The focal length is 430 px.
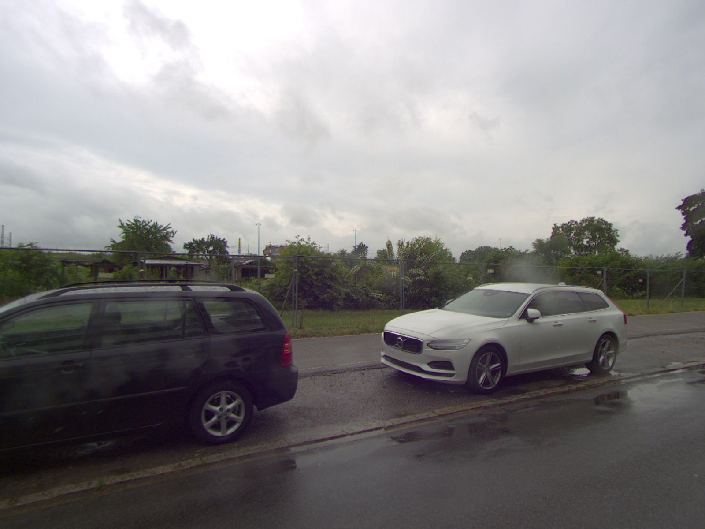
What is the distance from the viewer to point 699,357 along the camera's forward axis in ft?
28.7

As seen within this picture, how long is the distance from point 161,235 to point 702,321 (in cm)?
6857

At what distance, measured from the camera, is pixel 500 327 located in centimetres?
629

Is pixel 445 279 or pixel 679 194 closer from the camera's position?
pixel 445 279

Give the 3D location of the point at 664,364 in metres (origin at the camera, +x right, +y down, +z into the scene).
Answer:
(5.67, 1.74, 7.98)

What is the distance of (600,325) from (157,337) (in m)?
6.98

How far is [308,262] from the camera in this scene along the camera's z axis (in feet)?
62.5

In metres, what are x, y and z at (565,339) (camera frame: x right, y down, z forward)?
(3.42, 1.15, 7.02)

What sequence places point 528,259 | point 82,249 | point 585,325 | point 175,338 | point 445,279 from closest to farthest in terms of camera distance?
point 175,338 < point 585,325 < point 82,249 < point 445,279 < point 528,259

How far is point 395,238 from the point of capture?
24155mm

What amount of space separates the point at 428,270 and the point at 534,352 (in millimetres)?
14378

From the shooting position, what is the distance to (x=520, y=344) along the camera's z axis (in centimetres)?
644

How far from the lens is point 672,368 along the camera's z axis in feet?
25.2

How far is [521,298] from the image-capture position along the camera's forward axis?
22.2ft

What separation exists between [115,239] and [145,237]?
4.11m

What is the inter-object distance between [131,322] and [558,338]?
610 cm

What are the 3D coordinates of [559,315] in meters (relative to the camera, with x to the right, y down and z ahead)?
(3.31, 0.79, 7.00)

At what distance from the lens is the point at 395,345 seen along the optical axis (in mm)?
6362

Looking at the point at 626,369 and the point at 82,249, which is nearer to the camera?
the point at 626,369

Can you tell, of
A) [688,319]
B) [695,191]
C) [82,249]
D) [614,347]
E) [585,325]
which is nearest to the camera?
[585,325]

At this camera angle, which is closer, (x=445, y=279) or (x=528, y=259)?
(x=445, y=279)

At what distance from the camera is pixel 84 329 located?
440cm

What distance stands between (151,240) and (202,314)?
68421 millimetres
